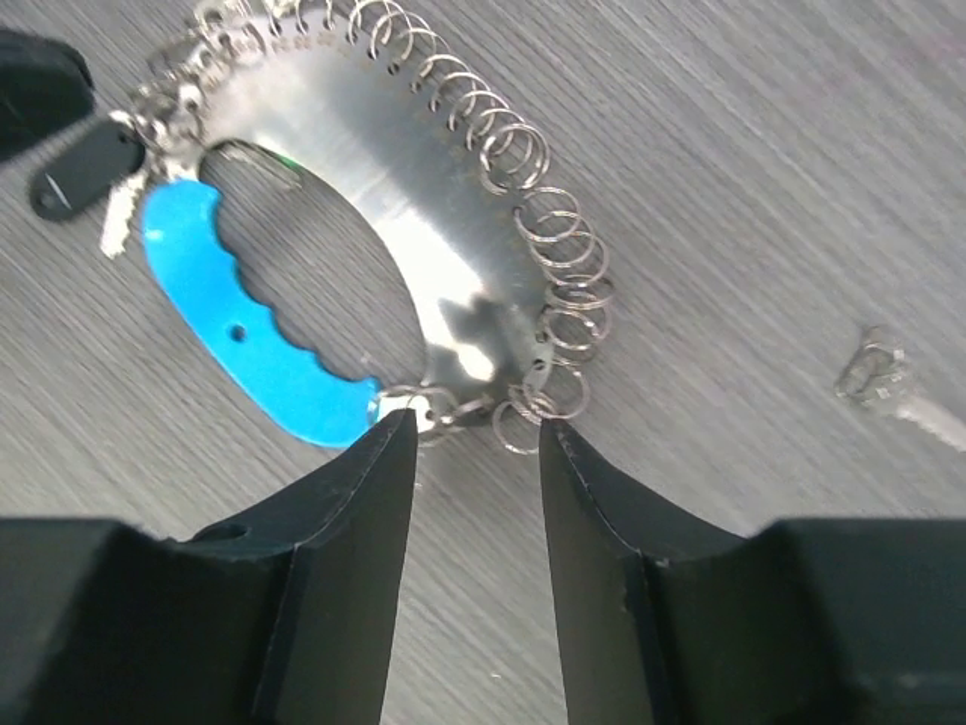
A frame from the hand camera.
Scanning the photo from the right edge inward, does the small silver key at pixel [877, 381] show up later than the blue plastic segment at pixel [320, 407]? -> no
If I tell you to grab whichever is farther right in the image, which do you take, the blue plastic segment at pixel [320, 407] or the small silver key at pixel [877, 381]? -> the small silver key
